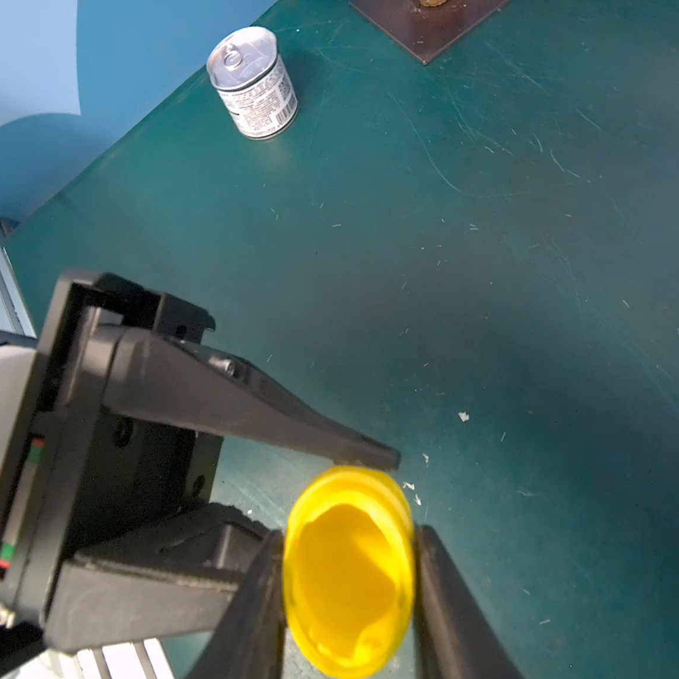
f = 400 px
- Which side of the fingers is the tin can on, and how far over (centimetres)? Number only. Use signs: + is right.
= -8.9
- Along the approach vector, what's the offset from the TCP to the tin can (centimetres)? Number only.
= 37.4
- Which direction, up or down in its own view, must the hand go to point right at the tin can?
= up
